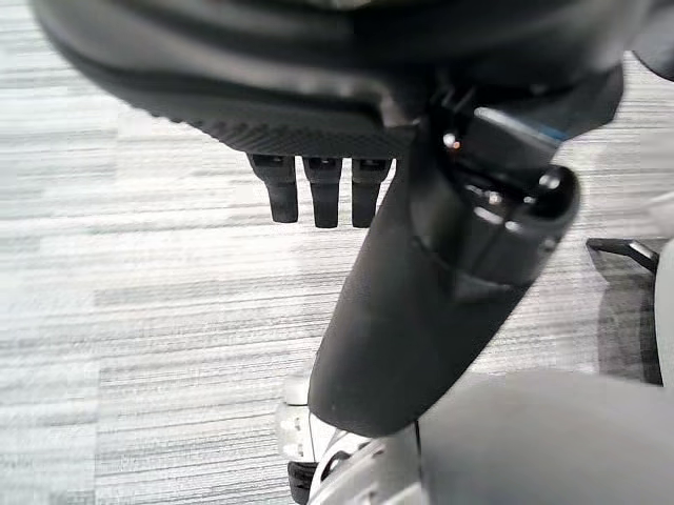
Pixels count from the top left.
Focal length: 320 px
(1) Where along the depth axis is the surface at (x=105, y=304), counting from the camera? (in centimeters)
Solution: 53.0 cm
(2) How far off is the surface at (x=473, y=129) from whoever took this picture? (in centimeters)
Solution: 5.5 cm
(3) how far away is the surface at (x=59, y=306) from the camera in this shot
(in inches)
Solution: 20.6 in
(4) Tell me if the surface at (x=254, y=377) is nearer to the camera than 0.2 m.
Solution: no
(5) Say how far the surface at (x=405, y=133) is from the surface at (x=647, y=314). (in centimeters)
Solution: 82.7 cm
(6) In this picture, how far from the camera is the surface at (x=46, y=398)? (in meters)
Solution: 0.491 m
